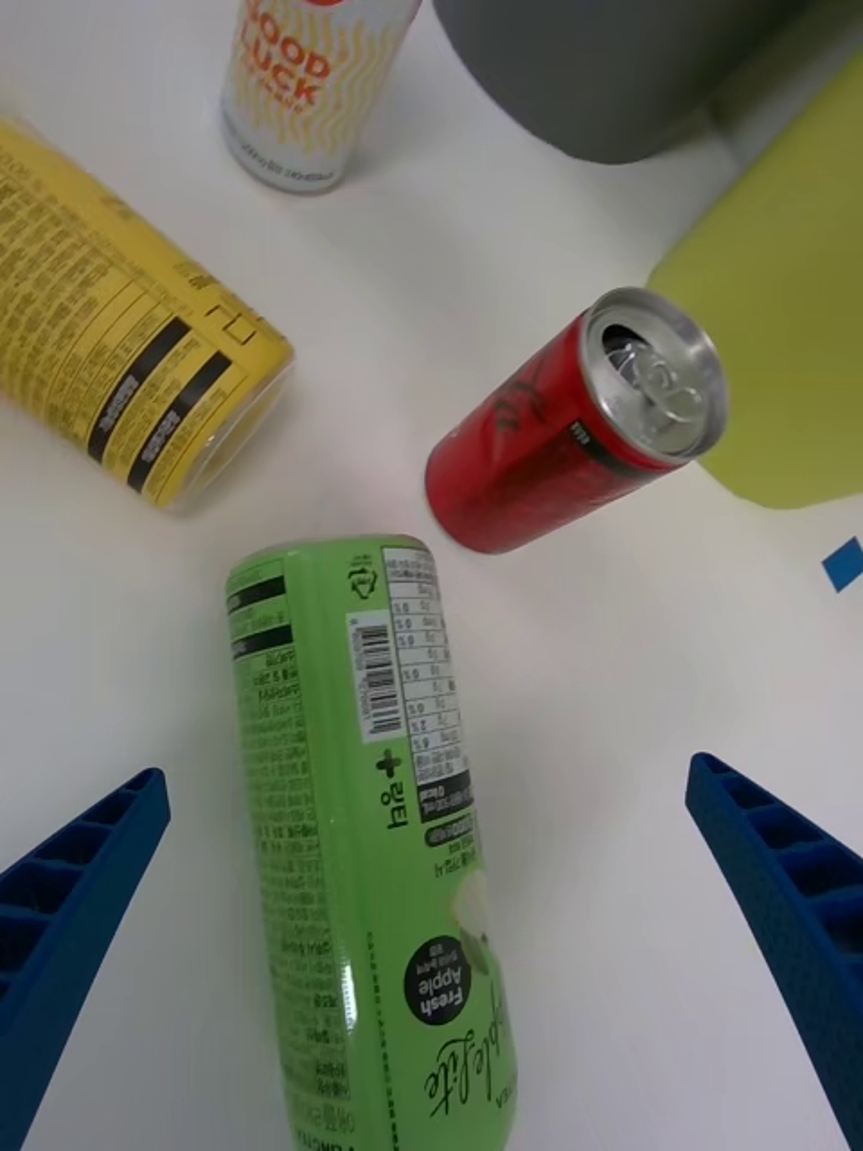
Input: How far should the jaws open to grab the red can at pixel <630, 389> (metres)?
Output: Approximately 0.049 metres
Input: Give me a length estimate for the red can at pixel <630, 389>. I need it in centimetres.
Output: Approximately 11.0 centimetres
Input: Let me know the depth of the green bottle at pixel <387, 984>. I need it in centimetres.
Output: Approximately 16.8 centimetres
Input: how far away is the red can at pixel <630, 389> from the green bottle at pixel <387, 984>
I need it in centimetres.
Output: Approximately 16.3 centimetres
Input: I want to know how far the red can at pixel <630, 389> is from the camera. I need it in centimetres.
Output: Approximately 19.0 centimetres
